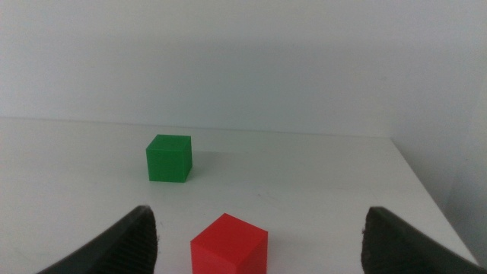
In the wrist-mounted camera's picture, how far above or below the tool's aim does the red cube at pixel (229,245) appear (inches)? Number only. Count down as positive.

4.3

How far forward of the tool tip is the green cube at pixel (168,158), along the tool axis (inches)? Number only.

12.8

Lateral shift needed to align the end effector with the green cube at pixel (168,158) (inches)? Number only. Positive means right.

-4.2

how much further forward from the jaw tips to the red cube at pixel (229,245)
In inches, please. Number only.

5.3

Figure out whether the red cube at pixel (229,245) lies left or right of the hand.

left

